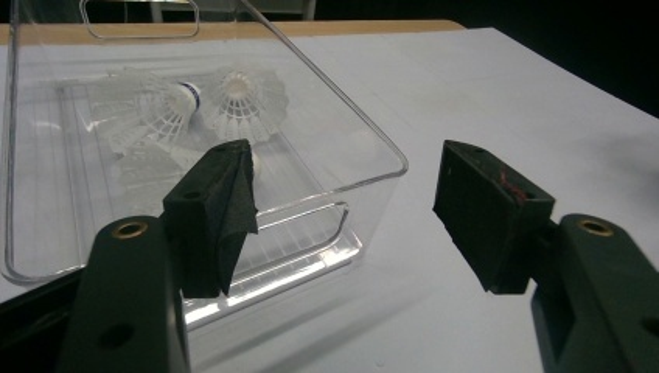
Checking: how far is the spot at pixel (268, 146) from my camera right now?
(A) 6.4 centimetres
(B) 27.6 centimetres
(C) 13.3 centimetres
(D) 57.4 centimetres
B
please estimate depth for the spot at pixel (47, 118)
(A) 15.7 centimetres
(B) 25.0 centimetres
B
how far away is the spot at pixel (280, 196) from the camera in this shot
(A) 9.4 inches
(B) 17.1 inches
A
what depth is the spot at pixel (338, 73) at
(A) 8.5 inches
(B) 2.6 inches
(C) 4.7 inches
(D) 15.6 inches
D
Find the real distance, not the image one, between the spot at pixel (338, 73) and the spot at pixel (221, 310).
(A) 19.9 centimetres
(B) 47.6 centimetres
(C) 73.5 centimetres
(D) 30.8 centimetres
D
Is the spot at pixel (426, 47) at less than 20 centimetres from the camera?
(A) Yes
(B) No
B
